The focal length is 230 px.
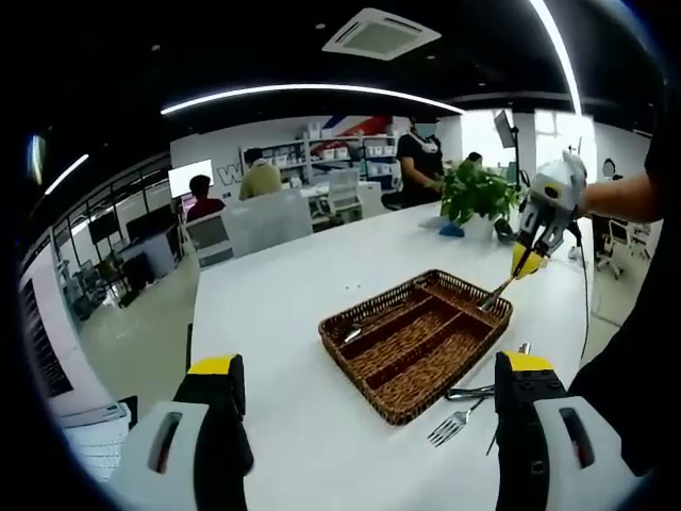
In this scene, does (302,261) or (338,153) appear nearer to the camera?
(302,261)

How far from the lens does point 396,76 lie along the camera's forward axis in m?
3.100

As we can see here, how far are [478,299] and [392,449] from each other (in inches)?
15.33

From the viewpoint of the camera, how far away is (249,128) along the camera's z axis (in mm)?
3551

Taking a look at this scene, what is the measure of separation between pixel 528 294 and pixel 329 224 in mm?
2790

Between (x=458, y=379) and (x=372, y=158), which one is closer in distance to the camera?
(x=458, y=379)

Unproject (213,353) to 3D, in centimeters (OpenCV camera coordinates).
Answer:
(-32.9, 20.4, 39.0)

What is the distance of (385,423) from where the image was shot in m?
0.270

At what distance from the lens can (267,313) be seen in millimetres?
526

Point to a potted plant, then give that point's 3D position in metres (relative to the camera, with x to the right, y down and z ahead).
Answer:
(479, 192), at (0.439, -0.260, 0.722)

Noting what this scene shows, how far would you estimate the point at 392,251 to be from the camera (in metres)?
0.835

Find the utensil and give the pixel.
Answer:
(498, 290)

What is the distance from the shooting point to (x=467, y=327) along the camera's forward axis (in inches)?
16.35

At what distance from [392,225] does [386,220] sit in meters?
0.082

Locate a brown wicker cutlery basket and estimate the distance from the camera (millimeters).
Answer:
(356, 378), 312 millimeters

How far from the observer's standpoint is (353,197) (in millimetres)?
3020

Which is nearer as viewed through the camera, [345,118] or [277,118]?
[277,118]

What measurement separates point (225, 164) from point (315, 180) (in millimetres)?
1980

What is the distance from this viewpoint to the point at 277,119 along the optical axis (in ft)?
12.363

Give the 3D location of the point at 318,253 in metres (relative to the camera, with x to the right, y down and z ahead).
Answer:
(-0.165, -0.033, 0.866)
